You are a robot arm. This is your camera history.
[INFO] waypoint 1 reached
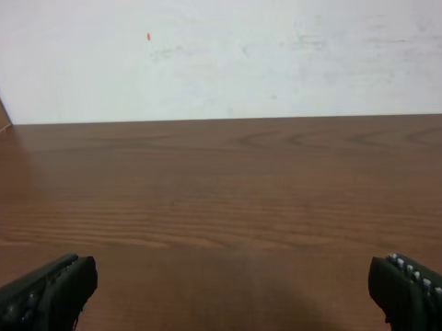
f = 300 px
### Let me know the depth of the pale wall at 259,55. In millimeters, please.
550

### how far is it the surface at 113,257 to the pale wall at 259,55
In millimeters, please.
421

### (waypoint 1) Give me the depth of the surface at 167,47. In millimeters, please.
562

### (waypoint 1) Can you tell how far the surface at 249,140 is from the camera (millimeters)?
530

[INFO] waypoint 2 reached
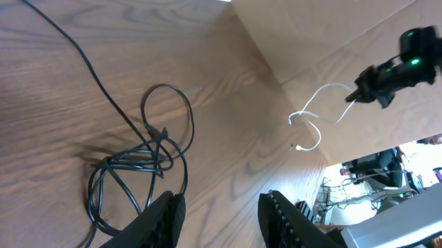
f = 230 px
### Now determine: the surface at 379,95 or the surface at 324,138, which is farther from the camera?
surface at 324,138

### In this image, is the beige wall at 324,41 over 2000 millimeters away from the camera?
No

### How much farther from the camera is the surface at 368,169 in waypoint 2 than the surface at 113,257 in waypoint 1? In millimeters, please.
2924

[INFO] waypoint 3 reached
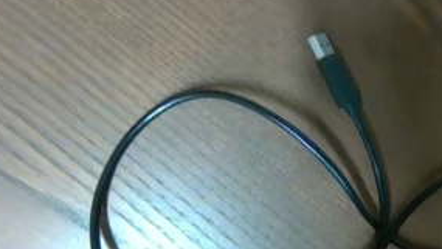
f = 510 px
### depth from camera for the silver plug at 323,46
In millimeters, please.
262

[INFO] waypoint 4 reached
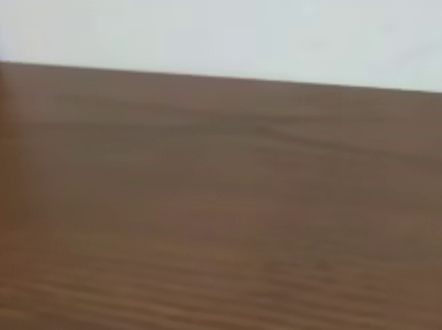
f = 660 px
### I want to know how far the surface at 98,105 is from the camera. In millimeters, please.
652

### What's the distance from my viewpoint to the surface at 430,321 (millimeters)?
336

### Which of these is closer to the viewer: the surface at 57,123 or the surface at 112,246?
surface at 112,246

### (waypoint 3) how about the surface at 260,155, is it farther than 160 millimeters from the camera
Yes

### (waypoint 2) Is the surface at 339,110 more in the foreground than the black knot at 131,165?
No

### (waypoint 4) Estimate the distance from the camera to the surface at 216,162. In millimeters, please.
527

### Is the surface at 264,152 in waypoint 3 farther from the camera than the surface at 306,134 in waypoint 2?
No

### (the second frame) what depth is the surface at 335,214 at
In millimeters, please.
2762

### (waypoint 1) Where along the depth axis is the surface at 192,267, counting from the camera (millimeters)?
305

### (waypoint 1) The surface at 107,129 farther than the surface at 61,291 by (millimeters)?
540

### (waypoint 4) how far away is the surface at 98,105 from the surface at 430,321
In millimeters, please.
408

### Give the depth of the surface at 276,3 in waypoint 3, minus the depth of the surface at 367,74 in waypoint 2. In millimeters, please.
-281

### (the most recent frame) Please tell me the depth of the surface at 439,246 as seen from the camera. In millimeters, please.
392

